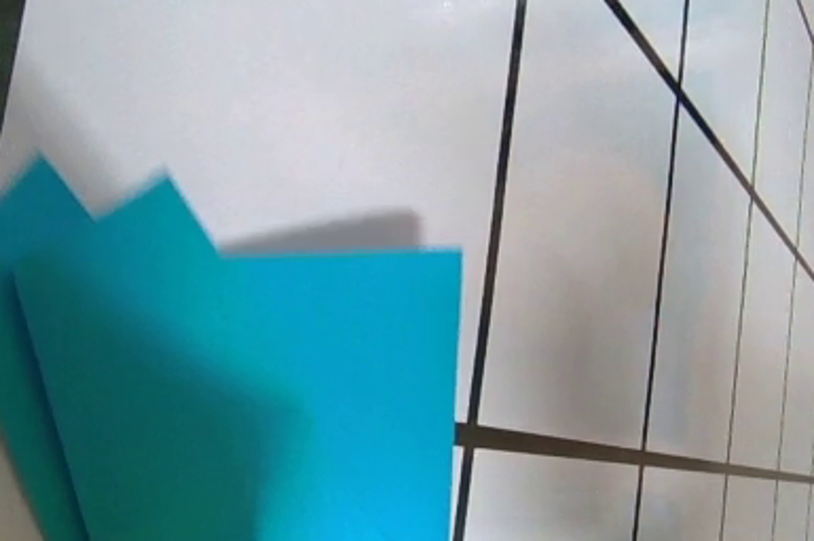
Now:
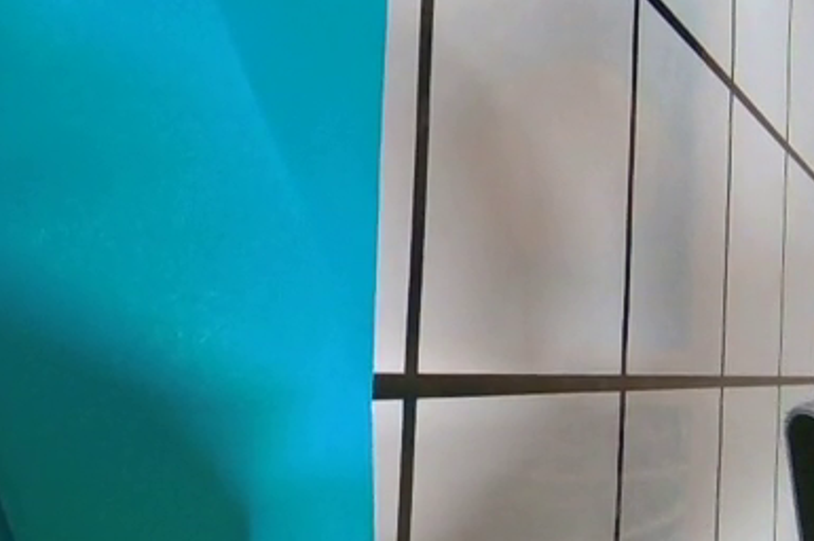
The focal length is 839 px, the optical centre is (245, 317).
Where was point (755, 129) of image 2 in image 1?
[770, 235]
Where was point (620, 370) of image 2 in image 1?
[640, 447]
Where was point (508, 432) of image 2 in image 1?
[543, 491]
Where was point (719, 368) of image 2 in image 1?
[726, 456]
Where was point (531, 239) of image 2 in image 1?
[575, 317]
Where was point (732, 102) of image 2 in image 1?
[751, 208]
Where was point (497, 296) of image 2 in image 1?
[544, 365]
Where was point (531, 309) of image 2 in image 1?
[571, 380]
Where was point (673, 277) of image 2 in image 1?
[691, 366]
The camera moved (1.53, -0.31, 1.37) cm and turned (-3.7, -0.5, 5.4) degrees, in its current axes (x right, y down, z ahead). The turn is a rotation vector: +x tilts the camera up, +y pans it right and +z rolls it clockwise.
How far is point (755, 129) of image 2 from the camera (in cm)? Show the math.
In image 1: (770, 235)
Lens distortion: small
With the camera's turn undone = (770, 235) rotated by (3.7, 0.5, -5.4) degrees = (773, 129)
Disparity in x = 773 − 755 = 18 px
Pixels from centre = 773 − 245 = 528 px
Depth = (focal length × move right − pixels from centre × move ahead) / disparity = (839 × 1.53 − 528 × 1.37) / 18 = (1283.67 − 723.36) / 18 = 560.31 / 18 = 31.1 cm
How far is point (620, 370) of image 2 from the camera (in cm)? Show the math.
In image 1: (640, 447)
Lens distortion: small
With the camera's turn undone = (640, 447) rotated by (3.7, 0.5, -5.4) degrees = (654, 355)
Disparity in x = 654 − 620 = 34 px
Pixels from centre = 654 − 245 = 409 px
Depth = (focal length × move right − pixels from centre × move ahead) / disparity = (839 × 1.53 − 409 × 1.37) / 34 = (1283.67 − 560.33) / 34 = 723.34 / 34 = 21.3 cm
